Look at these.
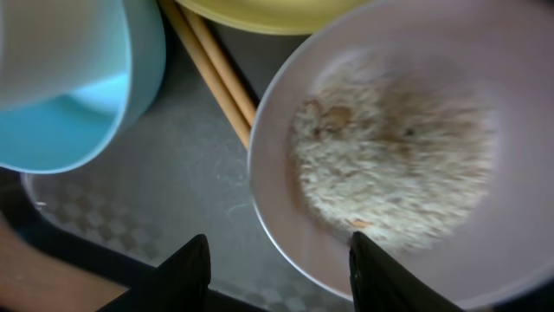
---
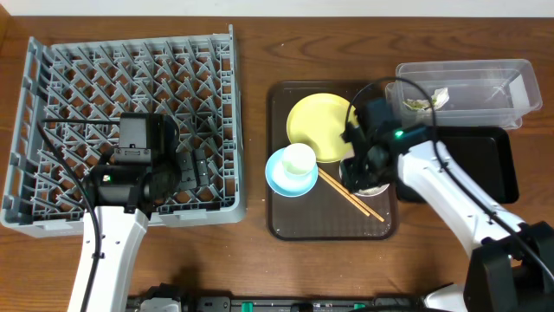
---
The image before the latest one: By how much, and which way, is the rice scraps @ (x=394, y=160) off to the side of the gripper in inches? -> Right 2.4 inches.
